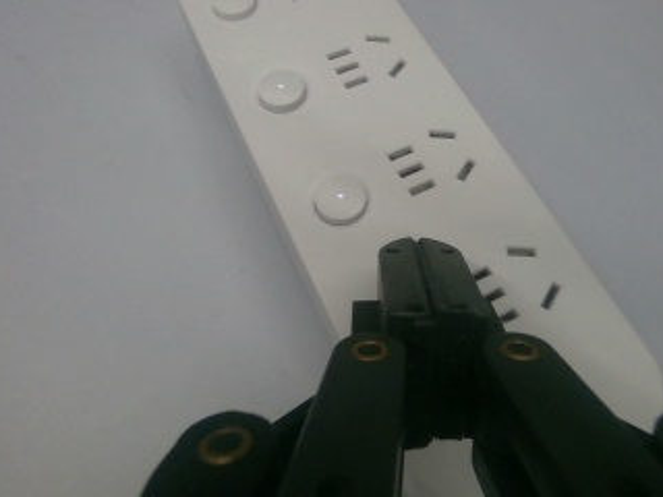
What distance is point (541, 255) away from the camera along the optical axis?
0.12 m

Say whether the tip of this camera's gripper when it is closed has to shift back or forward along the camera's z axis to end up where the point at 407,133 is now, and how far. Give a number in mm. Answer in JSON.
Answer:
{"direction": "forward", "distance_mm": 23}

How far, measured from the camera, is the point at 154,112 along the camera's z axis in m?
0.18

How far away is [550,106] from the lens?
175 mm

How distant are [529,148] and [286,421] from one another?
14.5 centimetres

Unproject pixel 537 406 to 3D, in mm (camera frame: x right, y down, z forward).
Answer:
(27, 21, 57)

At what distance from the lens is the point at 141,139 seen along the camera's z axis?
175mm

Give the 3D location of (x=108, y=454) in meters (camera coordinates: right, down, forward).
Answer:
(-0.064, 0.059, 0.134)

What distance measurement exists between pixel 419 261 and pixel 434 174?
1.85 inches

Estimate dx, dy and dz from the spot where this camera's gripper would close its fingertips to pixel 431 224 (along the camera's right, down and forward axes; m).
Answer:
(0.010, -0.015, 0.012)

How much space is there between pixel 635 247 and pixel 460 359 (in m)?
0.12

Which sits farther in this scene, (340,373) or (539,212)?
(539,212)

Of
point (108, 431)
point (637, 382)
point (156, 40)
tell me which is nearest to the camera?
point (637, 382)

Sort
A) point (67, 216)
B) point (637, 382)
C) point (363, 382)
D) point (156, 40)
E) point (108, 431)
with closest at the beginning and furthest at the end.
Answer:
point (363, 382) < point (637, 382) < point (108, 431) < point (67, 216) < point (156, 40)

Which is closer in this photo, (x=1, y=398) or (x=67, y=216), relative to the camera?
(x=1, y=398)

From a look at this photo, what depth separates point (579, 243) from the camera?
0.499 feet

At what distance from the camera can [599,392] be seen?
0.10m

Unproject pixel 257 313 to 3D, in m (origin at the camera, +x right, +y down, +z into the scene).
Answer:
(-0.023, 0.021, 0.148)

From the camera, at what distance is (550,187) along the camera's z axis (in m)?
0.16

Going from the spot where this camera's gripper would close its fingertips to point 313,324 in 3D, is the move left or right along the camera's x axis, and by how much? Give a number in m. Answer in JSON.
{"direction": "left", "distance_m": 0.023}

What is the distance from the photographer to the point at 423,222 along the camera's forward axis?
0.12m

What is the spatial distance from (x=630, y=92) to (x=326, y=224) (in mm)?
147

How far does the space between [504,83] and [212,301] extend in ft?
0.47

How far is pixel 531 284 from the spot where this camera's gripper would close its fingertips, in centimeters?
3.6

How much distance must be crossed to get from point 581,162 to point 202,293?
14.6 centimetres

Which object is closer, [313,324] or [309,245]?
[309,245]

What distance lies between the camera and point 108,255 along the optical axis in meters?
0.16
